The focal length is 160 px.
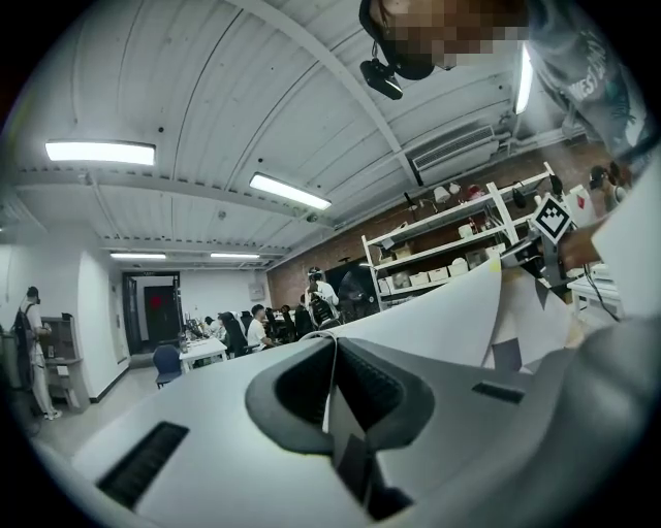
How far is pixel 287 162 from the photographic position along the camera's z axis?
5.662ft

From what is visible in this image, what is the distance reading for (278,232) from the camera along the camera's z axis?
12.011 ft

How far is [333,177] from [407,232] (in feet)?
4.616

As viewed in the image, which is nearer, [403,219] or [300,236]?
[403,219]

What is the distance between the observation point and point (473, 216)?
6.202ft

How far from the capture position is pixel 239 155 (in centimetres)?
140.9

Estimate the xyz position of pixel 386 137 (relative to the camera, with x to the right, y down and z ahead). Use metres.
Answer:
(0.600, -1.402, 1.402)

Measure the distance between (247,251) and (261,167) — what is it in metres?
2.717

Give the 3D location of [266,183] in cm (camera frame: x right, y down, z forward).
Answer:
(-71.7, -88.4, 152.4)

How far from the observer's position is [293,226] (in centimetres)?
351.0

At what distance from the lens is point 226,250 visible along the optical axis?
11.364 ft

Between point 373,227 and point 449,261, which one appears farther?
point 373,227

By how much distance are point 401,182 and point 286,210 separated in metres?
2.188

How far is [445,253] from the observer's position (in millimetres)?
2174

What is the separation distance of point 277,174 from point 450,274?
2.647 meters

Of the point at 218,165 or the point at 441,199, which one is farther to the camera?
the point at 441,199

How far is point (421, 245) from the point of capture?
245.3 cm
